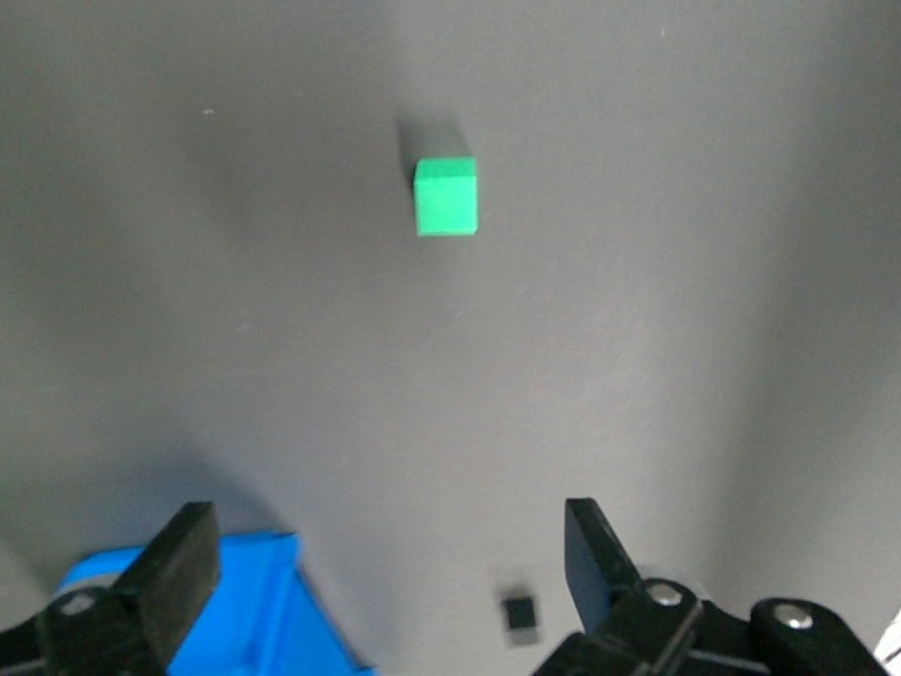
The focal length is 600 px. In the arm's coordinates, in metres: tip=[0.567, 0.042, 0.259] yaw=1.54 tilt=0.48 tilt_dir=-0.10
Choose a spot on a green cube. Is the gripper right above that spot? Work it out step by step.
Green cube: pixel (445, 184)
Spot straight below the gripper: (425, 212)
Gap right in the image ≈ 0.011 m
Gap up in the image ≈ 0.017 m
Image right, in the arm's axes = (cos(yaw), sin(yaw)) = (cos(1.54), sin(1.54)) = (0.031, 1.000)
Image up, in the arm's axes = (-sin(yaw), cos(yaw)) = (-1.000, 0.031)
Move = gap right × image right + gap up × image up = 0.011 × (0.031, 1.000) + 0.017 × (-1.000, 0.031) = (-0.017, 0.012) m
Goal = tip + move = (0.567, 0.042) + (-0.017, 0.012) = (0.550, 0.054) m
Length of the move = √((-0.017)² + 0.012²) = 0.021 m
Lined up (within 0.02 m)? 0.021 ≥ 0.02, so no
